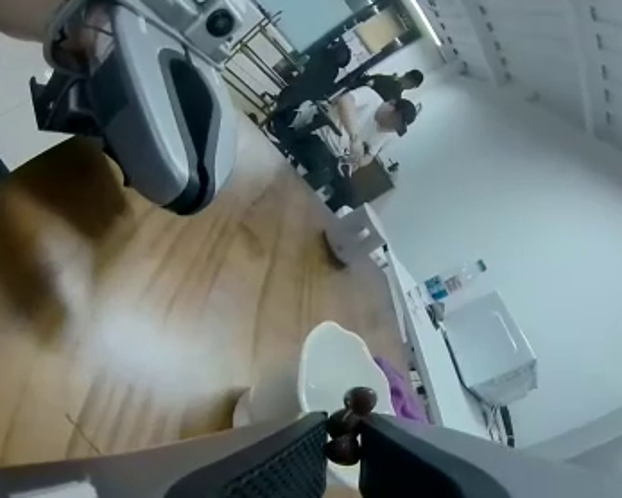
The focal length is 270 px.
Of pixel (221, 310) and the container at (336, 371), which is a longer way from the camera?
Pixel (221, 310)
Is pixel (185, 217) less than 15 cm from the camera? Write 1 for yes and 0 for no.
0
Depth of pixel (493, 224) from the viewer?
181.4 cm
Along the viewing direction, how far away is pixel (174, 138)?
10.8 cm
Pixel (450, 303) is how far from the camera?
170.1 cm
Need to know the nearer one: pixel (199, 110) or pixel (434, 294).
Pixel (199, 110)
